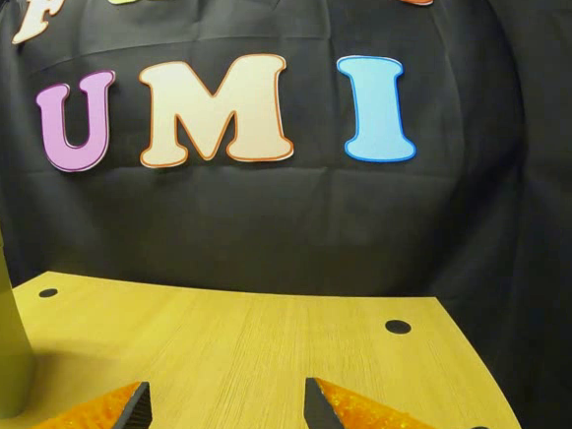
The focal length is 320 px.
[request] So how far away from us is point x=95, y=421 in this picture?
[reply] The depth is 7.8 cm.
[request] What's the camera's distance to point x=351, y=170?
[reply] The camera is 66.7 cm from point x=351, y=170.
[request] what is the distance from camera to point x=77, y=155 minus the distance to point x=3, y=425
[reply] Just about 51.1 cm.
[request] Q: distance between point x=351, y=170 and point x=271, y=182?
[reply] Looks like 17.1 cm.
